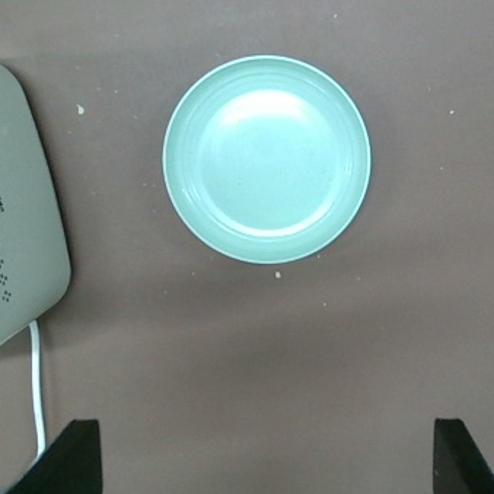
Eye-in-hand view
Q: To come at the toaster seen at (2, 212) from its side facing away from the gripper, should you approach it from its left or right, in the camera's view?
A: Left.
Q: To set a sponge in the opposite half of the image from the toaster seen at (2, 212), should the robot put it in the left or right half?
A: Right.
